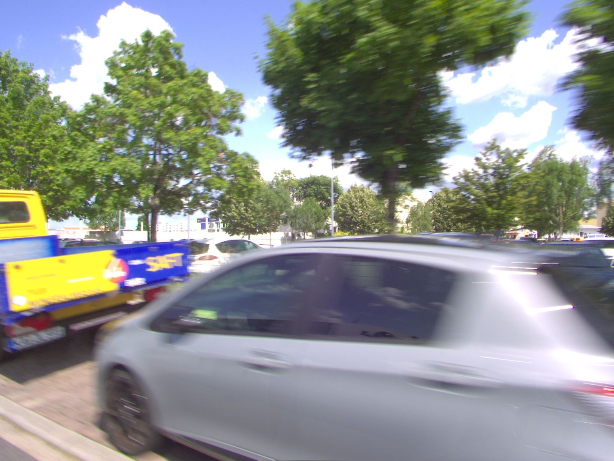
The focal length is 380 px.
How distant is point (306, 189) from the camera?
197 ft

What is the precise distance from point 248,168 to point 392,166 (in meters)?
6.65

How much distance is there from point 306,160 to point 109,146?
6.27m

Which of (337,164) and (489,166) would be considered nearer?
(337,164)

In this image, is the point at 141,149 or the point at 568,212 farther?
the point at 568,212

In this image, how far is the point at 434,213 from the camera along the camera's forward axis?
182ft

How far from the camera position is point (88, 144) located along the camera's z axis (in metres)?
11.7

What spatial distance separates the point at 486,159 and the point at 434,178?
50.7 feet

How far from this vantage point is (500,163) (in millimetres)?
21233

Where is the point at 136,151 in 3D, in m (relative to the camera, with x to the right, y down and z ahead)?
(-5.22, -2.30, 11.45)

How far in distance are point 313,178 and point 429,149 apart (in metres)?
48.3

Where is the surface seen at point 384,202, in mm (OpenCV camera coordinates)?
(1864, -650, 9095)

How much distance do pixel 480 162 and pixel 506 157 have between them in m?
1.88

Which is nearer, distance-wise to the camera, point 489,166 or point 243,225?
point 489,166

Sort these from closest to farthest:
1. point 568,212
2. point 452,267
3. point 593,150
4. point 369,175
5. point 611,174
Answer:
1. point 452,267
2. point 593,150
3. point 369,175
4. point 611,174
5. point 568,212

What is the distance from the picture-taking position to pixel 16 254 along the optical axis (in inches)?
266

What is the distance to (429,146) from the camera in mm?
8672

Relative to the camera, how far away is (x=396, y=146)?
7649 millimetres

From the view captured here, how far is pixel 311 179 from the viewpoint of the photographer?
55513 mm

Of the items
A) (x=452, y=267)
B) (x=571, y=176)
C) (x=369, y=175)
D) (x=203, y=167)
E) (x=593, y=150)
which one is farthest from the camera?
(x=571, y=176)

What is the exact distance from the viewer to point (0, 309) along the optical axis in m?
3.50

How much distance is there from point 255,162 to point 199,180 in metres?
2.14

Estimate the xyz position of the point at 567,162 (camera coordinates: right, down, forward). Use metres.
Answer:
(22.60, -5.68, 33.14)
